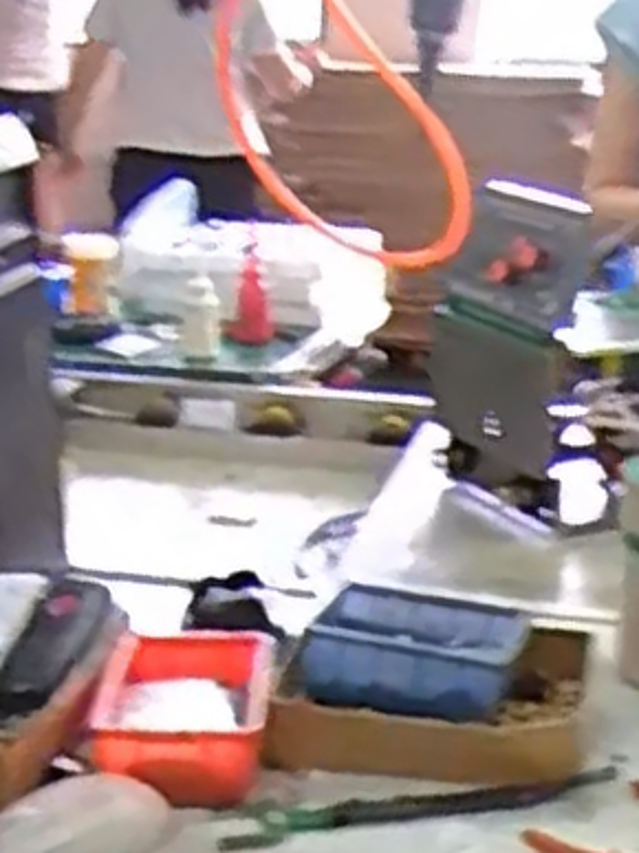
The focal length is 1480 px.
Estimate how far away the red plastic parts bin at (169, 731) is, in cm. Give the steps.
Opposite edges: (87, 720), (268, 720)
Real size ~ 11.6 cm
Apparent size = 268 - 87 = 181 px
Distance from the camera = focal length * real size / apparent size = 1480 * 11.6 / 181 = 94.9 cm
